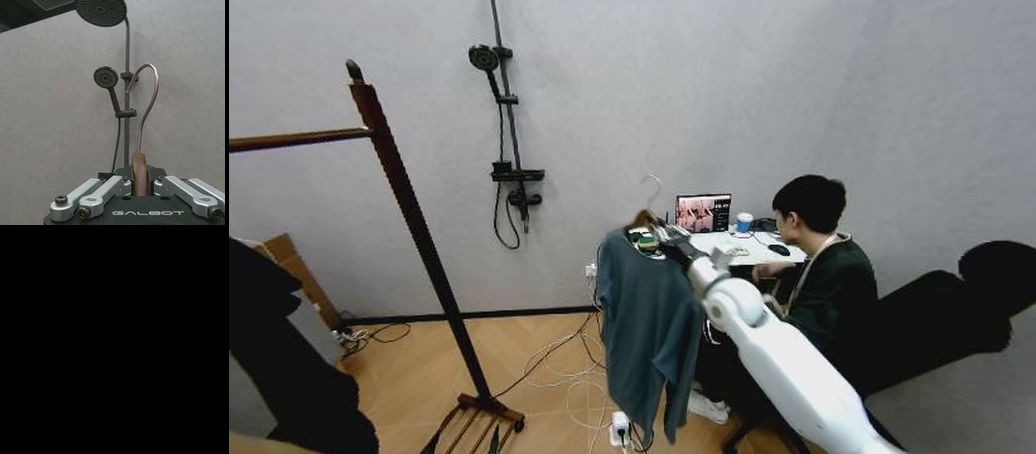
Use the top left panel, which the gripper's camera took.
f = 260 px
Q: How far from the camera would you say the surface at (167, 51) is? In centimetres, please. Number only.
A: 130.5
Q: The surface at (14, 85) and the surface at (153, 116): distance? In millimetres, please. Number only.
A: 1059
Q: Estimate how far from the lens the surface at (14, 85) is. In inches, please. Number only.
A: 72.3
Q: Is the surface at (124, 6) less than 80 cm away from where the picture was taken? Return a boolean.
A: false
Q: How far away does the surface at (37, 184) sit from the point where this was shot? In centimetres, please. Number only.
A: 158.3
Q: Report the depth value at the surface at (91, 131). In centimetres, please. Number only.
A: 145.1
